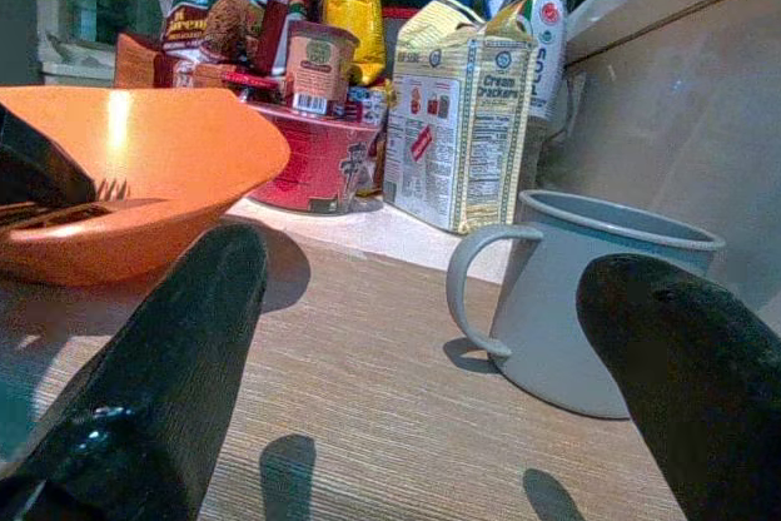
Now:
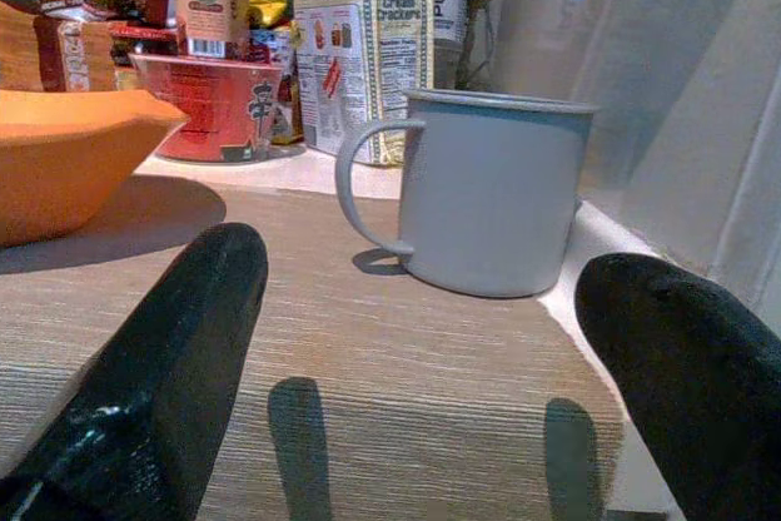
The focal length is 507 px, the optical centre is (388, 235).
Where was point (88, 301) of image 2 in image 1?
hidden
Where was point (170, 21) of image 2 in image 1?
[275, 70]
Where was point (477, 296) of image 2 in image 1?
[572, 412]
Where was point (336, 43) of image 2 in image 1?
[431, 111]
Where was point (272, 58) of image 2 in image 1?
[364, 114]
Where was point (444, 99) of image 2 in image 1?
[564, 216]
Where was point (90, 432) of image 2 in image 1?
on the gripper
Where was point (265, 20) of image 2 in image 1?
[364, 79]
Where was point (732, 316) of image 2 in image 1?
on the gripper
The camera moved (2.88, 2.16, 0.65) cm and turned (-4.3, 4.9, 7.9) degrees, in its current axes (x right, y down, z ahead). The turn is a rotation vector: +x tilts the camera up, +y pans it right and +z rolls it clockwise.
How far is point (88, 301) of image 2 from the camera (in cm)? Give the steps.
In image 1: hidden, so can't triangulate
Estimated depth ~ 18.3 cm
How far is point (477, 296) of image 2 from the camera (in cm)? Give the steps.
In image 1: (572, 412)
Lens distortion: small
With the camera's turn undone = (572, 412) rotated by (4.3, -4.9, -7.9) degrees = (540, 344)
Parallax in x = 540 - 477 = 63 px
Pixels from centre = 540 - 388 = 152 px
Depth = (focal length * move right - pixels from centre * move ahead) / parallax = (507 * 2.88 - 152 * 0.65) / 63 = (1460.16 - 98.8) / 63 = 1361.36 / 63 = 21.6 cm
